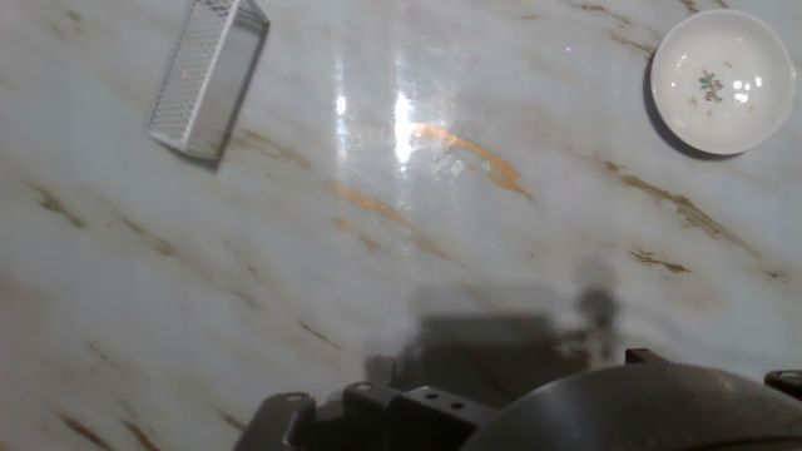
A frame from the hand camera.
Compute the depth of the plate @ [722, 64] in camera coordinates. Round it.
41 cm.
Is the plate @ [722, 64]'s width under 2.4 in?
no
